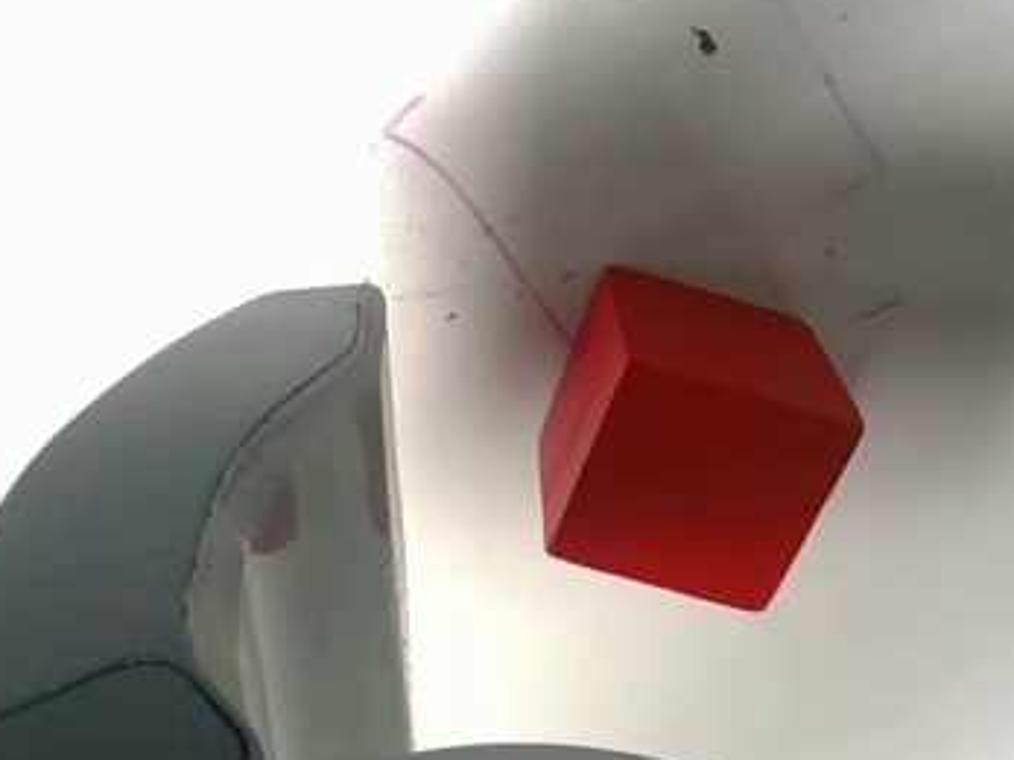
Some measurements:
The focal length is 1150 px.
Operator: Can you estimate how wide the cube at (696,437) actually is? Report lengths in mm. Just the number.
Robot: 51
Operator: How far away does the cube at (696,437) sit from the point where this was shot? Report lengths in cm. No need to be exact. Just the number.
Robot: 18
